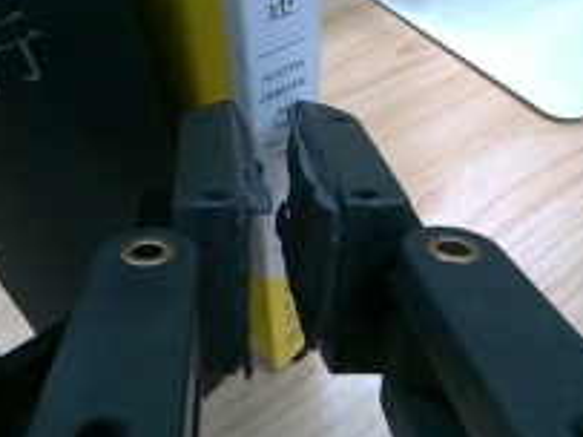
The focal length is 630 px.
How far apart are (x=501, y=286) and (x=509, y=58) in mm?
187

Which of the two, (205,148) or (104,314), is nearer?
(104,314)

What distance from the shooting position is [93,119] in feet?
0.30

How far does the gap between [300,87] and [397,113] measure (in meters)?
0.13

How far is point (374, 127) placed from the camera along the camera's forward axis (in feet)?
0.72

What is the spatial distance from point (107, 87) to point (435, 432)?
6.4cm

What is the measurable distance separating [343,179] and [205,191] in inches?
0.75

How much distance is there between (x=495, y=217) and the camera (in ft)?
0.63

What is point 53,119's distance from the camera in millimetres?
88

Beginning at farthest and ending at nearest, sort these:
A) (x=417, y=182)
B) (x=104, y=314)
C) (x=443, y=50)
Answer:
(x=443, y=50)
(x=417, y=182)
(x=104, y=314)

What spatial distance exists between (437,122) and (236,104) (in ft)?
0.44

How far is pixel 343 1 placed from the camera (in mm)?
274

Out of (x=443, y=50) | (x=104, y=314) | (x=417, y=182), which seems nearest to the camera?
(x=104, y=314)

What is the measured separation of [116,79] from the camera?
91mm

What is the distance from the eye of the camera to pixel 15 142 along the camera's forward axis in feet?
0.29

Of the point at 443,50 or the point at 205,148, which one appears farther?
the point at 443,50

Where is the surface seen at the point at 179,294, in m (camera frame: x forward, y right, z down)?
(0.067, -0.012, 0.008)

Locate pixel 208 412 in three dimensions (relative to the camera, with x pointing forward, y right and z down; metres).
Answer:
(0.158, -0.021, 0.048)

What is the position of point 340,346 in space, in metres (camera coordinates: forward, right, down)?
(0.090, 0.006, 0.018)

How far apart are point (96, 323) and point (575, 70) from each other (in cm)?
21.6

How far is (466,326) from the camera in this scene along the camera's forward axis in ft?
0.22

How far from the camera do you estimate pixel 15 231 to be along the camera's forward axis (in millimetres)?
99
